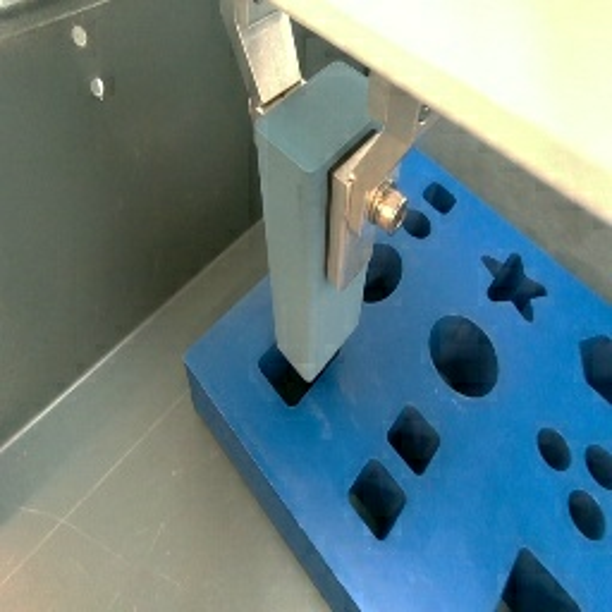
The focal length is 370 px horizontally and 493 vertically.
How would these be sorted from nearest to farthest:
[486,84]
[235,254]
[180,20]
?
[486,84], [180,20], [235,254]

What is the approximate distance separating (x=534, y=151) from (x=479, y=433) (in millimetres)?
168

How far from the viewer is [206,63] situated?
24.1 cm

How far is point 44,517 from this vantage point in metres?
0.207

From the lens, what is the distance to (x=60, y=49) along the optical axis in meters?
0.182

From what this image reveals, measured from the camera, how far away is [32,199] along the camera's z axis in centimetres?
19.2

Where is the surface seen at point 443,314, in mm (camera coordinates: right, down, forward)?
(92, 4, 237)

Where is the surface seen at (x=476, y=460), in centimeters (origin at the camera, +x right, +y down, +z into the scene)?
(9.4, 6.1, 19.6)

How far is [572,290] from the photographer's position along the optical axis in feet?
0.846

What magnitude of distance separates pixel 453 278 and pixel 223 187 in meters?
0.174

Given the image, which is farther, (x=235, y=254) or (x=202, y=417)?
(x=235, y=254)

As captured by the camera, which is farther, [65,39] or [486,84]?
[65,39]

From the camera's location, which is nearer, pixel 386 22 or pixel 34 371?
pixel 386 22

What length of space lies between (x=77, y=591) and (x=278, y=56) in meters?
0.218

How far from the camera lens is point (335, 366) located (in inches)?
8.34

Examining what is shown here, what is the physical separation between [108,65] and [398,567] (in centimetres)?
24.0

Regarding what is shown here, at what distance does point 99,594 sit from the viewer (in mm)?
194

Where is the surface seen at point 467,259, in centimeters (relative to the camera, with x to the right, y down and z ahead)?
(11.8, -2.4, 26.1)

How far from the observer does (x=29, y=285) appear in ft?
0.670

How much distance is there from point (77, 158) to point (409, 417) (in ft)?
0.700

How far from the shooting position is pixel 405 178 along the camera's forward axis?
0.293 meters

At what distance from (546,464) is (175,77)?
271 millimetres

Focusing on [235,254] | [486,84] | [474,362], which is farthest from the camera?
[235,254]
